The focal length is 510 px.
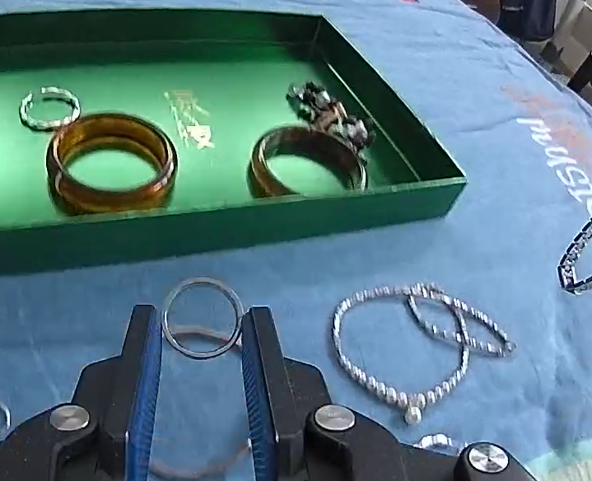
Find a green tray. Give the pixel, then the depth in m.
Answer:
(190,236), 0.246 m

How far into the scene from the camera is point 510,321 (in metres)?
0.296

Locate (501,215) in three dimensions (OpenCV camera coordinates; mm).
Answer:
(156, -16, 363)

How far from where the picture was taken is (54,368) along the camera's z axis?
19.8 cm

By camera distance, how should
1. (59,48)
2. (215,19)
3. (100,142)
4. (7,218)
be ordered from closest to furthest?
(7,218) → (100,142) → (59,48) → (215,19)

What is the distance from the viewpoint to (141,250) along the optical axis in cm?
24.0

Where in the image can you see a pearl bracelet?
(396, 368)

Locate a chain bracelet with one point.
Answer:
(462, 327)

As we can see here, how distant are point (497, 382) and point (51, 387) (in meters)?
0.229

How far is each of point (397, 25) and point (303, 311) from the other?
1.428ft

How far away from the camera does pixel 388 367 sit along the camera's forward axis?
0.818 ft

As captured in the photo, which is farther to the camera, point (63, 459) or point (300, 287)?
point (300, 287)

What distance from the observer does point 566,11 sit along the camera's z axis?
163.6 centimetres

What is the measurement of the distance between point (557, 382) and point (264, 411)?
0.256m

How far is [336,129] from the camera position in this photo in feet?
1.152

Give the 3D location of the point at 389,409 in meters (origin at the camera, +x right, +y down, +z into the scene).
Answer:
(0.047, 0.081, 0.233)

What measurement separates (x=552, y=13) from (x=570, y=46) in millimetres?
208

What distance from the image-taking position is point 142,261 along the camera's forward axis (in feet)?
0.807

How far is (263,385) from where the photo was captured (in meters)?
0.097

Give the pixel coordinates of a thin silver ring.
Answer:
(202,319)

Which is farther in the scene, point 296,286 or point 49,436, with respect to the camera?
point 296,286
